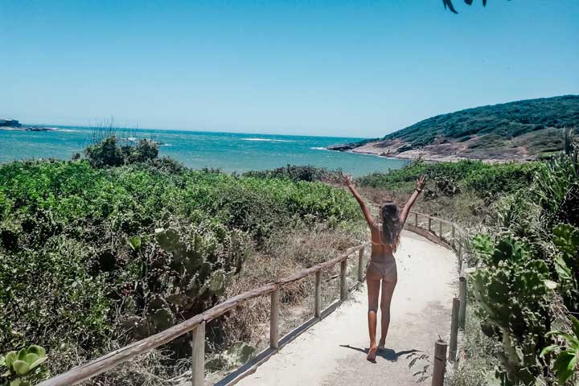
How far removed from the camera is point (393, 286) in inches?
201

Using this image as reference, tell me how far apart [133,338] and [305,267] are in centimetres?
485

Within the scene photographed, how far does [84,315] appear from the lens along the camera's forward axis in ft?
15.7

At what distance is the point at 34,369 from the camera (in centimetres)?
339

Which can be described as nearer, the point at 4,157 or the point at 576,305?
the point at 576,305

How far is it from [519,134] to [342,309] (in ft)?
247

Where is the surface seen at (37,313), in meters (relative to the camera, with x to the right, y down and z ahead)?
(-2.54, 1.21, 4.41)

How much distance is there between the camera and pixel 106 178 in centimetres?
1592

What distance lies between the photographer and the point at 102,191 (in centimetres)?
1025

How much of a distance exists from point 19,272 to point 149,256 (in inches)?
68.2

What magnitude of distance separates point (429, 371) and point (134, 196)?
8174mm

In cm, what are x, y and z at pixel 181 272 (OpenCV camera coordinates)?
(-149, 109, 605)

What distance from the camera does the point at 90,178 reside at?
14.5 m

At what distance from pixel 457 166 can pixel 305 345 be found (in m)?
27.6

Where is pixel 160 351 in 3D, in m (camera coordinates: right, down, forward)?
(-1.45, 1.78, 4.92)

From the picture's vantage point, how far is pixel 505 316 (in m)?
4.05

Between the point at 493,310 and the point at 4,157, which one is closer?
the point at 493,310

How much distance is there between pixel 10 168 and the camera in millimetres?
17188

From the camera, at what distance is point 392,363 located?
5.30 meters

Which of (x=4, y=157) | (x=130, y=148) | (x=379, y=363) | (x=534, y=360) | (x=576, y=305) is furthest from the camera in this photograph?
(x=4, y=157)

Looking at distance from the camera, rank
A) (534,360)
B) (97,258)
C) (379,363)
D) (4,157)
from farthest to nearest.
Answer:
1. (4,157)
2. (97,258)
3. (379,363)
4. (534,360)

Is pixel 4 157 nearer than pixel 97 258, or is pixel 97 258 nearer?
pixel 97 258

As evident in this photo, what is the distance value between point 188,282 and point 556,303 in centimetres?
458
